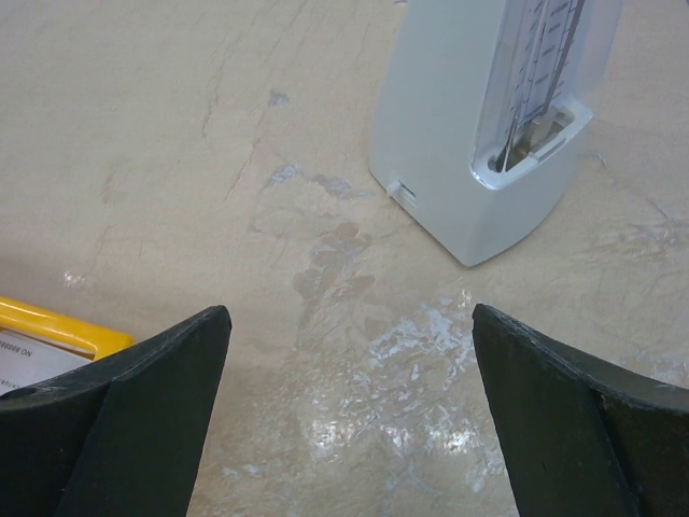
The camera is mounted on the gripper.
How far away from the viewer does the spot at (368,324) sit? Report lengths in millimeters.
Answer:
246 mm.
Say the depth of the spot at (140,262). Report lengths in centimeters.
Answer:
26.7 cm.
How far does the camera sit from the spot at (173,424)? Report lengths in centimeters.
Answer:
10.4 cm.
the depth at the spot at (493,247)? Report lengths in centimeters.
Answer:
24.6 cm.
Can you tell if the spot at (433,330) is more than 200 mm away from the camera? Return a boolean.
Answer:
True
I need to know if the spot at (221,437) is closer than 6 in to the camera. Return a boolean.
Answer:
False
